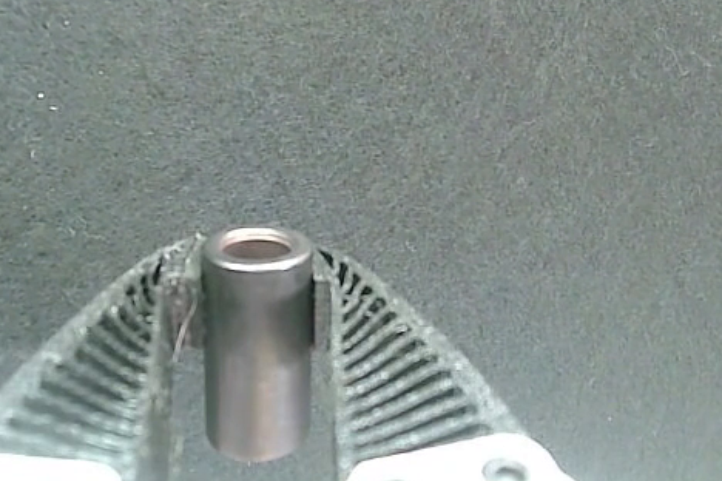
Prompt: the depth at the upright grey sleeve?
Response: 121 millimetres

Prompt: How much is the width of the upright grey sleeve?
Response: 19 millimetres

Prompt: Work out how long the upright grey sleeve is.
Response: 41 millimetres

